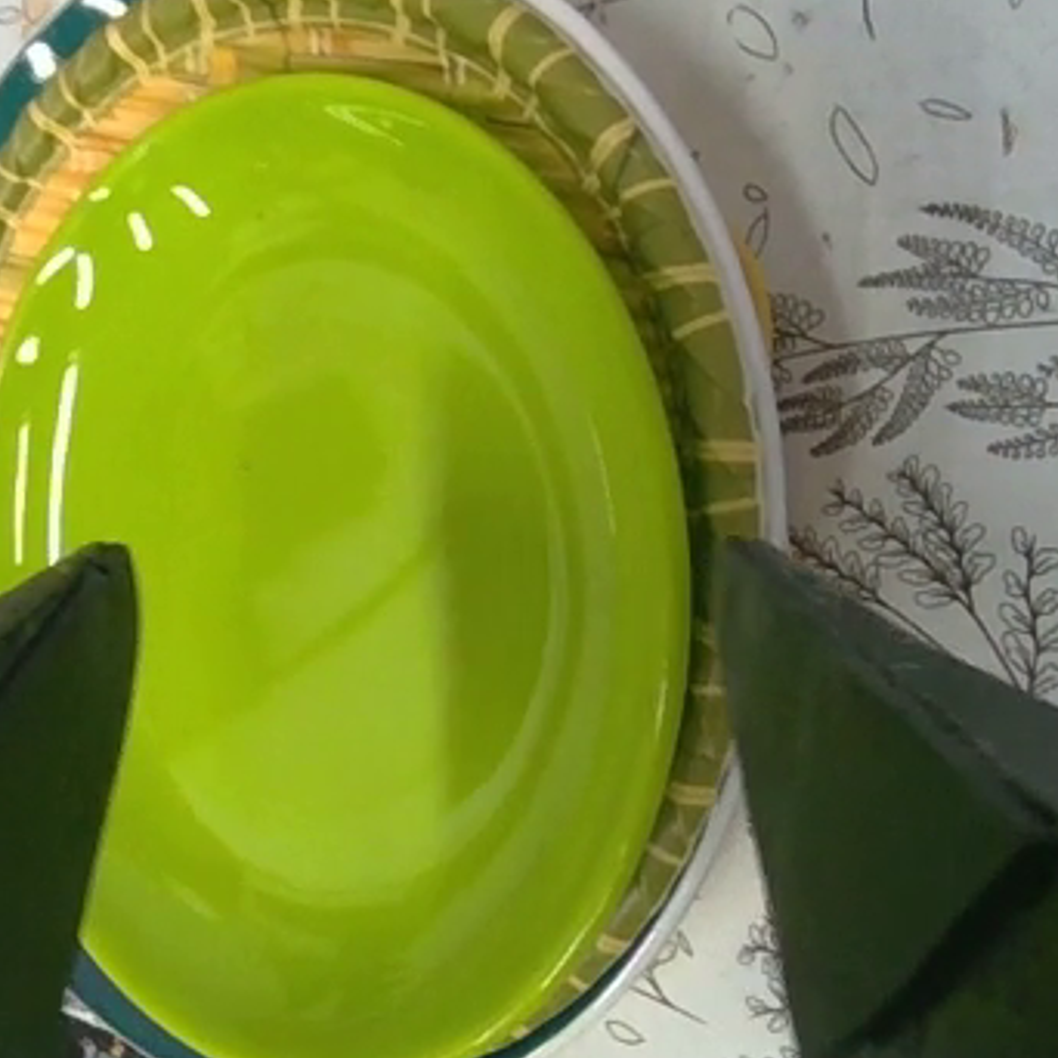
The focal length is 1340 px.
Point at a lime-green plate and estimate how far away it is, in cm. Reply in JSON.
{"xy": [323, 391], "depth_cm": 22.3}
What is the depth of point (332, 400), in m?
0.222
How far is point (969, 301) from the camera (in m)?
0.187
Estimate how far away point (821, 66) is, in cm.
19.9
